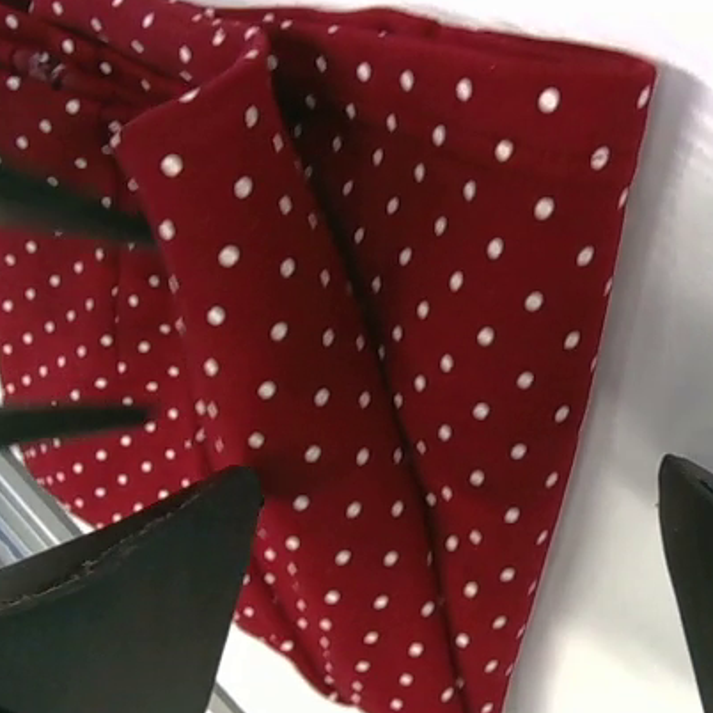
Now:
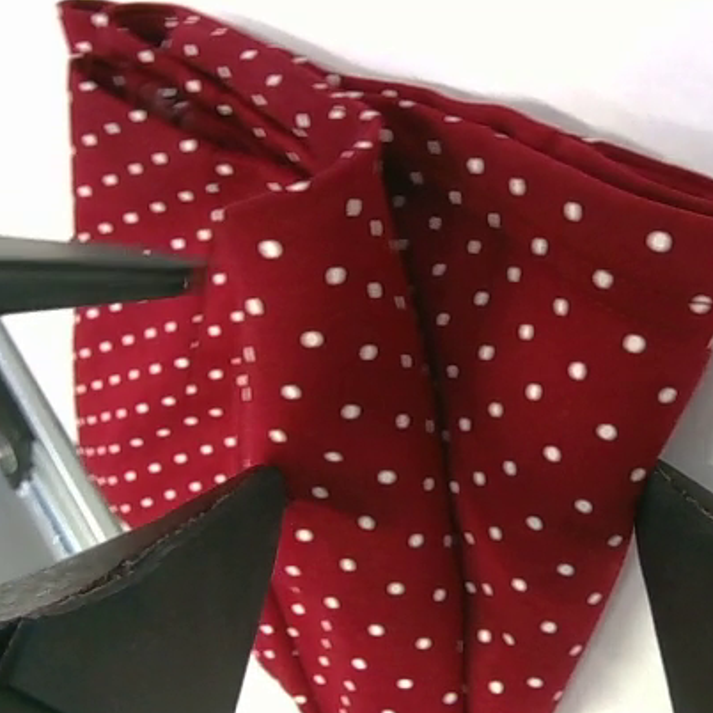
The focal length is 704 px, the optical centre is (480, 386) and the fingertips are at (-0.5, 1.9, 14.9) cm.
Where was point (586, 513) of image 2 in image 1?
[528, 388]
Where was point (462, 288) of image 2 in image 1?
[372, 200]
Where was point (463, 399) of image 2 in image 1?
[391, 309]
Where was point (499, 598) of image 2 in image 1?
[457, 502]
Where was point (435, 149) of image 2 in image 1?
[323, 66]
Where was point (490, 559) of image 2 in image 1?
[443, 463]
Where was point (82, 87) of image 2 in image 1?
out of view
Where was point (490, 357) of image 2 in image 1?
[409, 260]
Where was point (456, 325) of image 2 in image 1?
[372, 237]
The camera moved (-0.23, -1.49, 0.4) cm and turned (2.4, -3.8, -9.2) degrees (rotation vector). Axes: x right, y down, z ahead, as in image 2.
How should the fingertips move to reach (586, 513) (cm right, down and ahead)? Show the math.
Same point in image 1: (528, 388)
Lens distortion: small
Corrected for the turn = (528, 388) rotated by (-2.4, 3.8, 9.2) degrees = (572, 429)
Parallax in y = 429 - 513 = -84 px
Pixels from centre = 429 - 386 = 43 px
Depth = (focal length × move down - pixels from centre × move ahead) / parallax = (704 × (-1.49) - 43 × 0.4) / (-84) = (-1048.96 - 17.2) / (-84) = -1066.16 / (-84) = 12.7 cm
Right of the camera = (x - centre x) × depth / focal length = (586 - 480) × 12.7 / 704 = 1.9 cm
Down from the camera = (y - centre y) × depth / focal length = (513 - 386) × 12.7 / 704 = 2.3 cm
Offset = (right, down, depth) - fingertips = (1.9, 2.3, 12.7) - (-0.5, 1.9, 14.9) = (2.4, 0.4, -2.2) cm
Between the fingers? maybe
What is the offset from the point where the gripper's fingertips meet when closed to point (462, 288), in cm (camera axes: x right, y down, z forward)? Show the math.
Same point in image 1: (372, 200)
Lens distortion: small
Corrected for the turn = (372, 200) rotated by (-2.4, 3.8, 9.2) degrees = (448, 221)
Parallax in y = 221 - 288 = -67 px
Pixels from centre = 221 - 386 = -165 px
Depth = (focal length × move down - pixels from centre × move ahead) / parallax = (704 × (-1.49) - (-165) × 0.4) / (-67) = (-1048.96 - (-66)) / (-67) = -982.96 / (-67) = 14.7 cm
Right of the camera = (x - centre x) × depth / focal length = (462 - 480) × 14.7 / 704 = -0.4 cm
Down from the camera = (y - centre y) × depth / focal length = (288 - 386) × 14.7 / 704 = -2.0 cm
Offset = (right, down, depth) - fingertips = (-0.4, -2.0, 14.7) - (-0.5, 1.9, 14.9) = (0.1, -3.9, -0.2) cm
Between the fingers? no
